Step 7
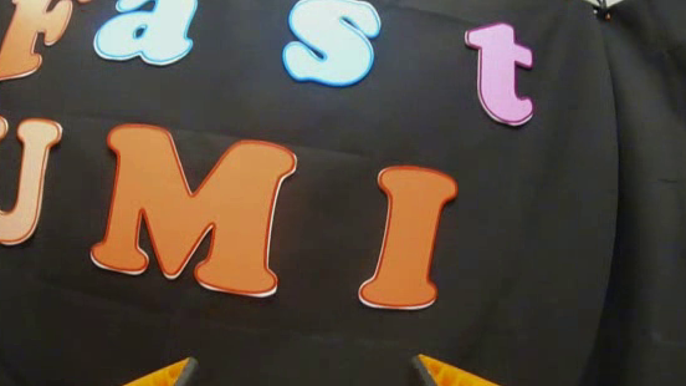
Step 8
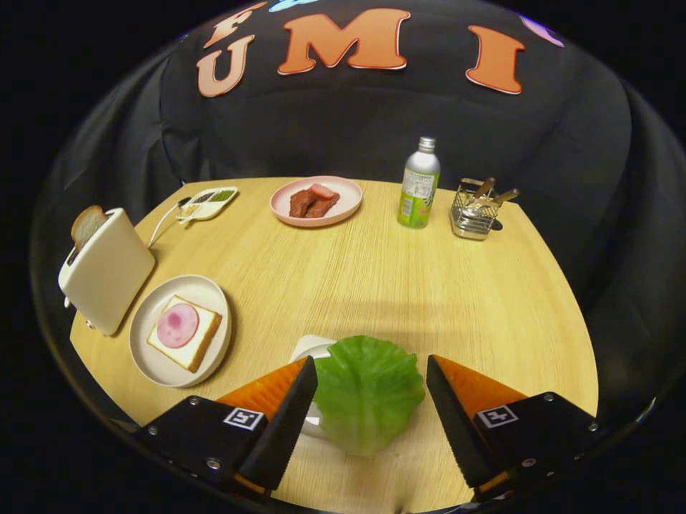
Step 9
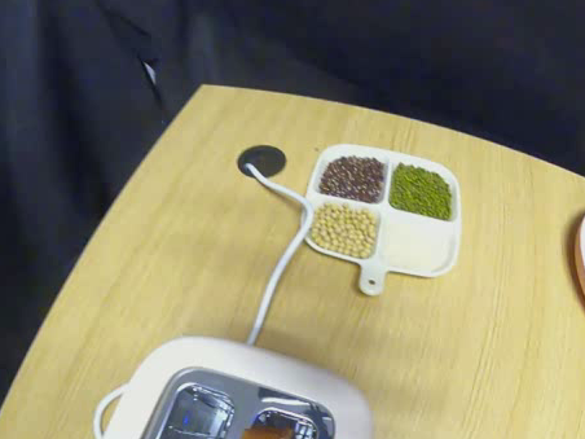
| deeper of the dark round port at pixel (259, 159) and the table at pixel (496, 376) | the dark round port |
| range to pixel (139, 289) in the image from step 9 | 15.5 inches |
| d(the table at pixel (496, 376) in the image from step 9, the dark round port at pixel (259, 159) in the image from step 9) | 14.4 inches |
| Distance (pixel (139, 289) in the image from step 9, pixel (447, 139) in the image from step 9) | 16.9 inches |
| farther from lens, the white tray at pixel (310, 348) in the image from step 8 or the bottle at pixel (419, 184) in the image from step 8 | the bottle |
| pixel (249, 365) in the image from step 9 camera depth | 7.3 inches |
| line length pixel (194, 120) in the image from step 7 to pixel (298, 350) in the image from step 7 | 21.3 inches |
